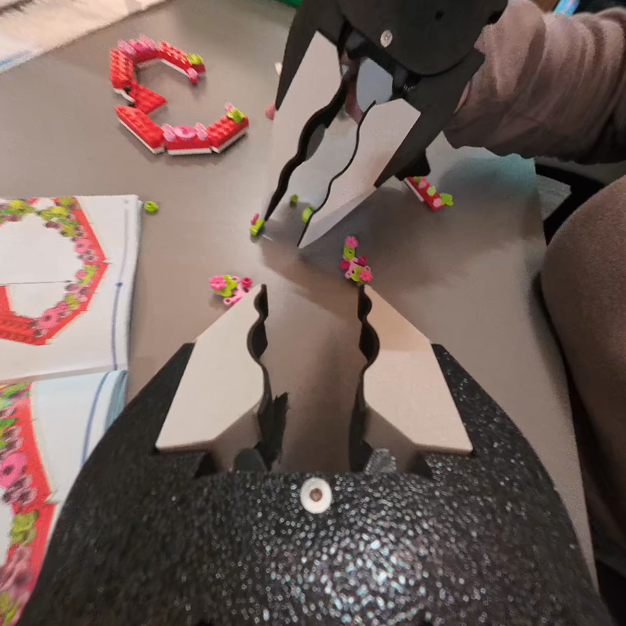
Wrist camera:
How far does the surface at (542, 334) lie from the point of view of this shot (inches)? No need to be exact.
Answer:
8
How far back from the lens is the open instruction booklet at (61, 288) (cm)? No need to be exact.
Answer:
15
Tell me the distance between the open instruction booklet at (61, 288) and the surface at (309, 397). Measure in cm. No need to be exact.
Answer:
15
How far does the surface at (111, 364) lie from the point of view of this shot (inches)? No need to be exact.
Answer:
5
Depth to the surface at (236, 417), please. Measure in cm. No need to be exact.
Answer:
7
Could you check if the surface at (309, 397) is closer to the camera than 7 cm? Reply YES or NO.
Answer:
NO
